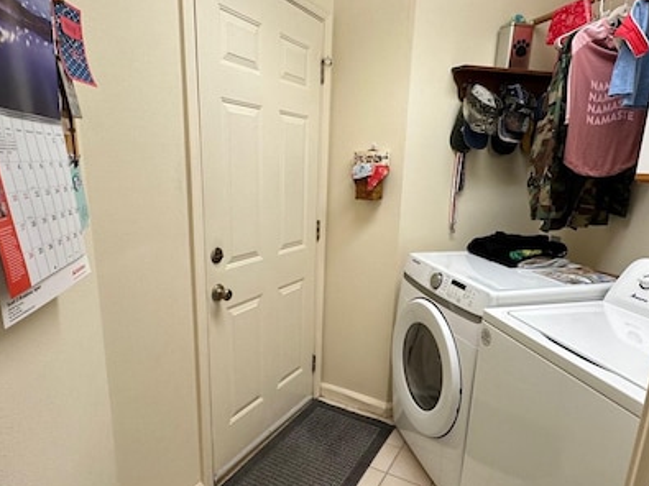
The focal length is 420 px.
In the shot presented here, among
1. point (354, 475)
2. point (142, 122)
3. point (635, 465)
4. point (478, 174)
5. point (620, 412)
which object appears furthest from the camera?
point (478, 174)

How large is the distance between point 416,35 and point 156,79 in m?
1.22

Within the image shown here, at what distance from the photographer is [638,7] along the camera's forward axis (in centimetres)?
142

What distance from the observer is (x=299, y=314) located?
7.34ft

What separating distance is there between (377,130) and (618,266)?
4.33 feet

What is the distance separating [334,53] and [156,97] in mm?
1148

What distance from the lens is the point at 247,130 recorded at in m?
1.74

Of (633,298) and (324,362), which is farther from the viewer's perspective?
(324,362)

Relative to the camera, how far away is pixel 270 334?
2.03 metres

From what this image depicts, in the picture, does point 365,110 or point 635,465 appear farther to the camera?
point 365,110

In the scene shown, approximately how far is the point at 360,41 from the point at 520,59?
2.52ft

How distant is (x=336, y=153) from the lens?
2.23 metres

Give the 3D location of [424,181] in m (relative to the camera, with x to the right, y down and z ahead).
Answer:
(0.51, -0.30, 2.11)

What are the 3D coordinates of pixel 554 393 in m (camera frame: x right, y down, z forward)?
(0.59, 0.39, 1.02)

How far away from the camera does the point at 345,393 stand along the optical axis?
7.85 feet

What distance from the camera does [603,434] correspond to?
2.85 feet

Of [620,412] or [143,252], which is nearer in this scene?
[620,412]

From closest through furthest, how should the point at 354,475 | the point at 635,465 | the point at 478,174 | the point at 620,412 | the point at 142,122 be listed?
the point at 635,465, the point at 620,412, the point at 142,122, the point at 354,475, the point at 478,174

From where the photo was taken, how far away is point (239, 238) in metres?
1.76

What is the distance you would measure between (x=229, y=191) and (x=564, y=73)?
1449 millimetres

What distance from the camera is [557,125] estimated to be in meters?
1.75

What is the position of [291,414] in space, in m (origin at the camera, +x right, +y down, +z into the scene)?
(-0.18, 0.96, 2.25)

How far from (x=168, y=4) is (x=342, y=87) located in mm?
1004
